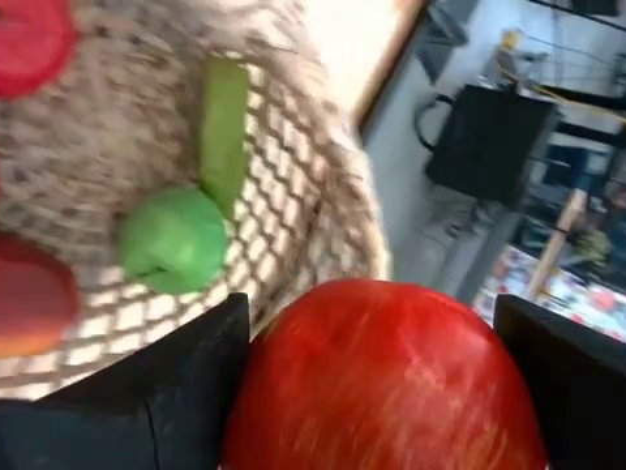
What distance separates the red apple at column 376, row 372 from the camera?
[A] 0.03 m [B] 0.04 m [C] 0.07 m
C
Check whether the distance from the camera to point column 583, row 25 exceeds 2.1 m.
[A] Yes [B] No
A
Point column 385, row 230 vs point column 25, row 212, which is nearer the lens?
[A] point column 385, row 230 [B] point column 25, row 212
B
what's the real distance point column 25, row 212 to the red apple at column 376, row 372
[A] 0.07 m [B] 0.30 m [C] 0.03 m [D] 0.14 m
B
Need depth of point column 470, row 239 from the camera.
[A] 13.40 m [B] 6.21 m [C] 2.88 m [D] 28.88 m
C
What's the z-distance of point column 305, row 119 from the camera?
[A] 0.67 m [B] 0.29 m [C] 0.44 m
B
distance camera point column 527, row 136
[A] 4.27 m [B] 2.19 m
B
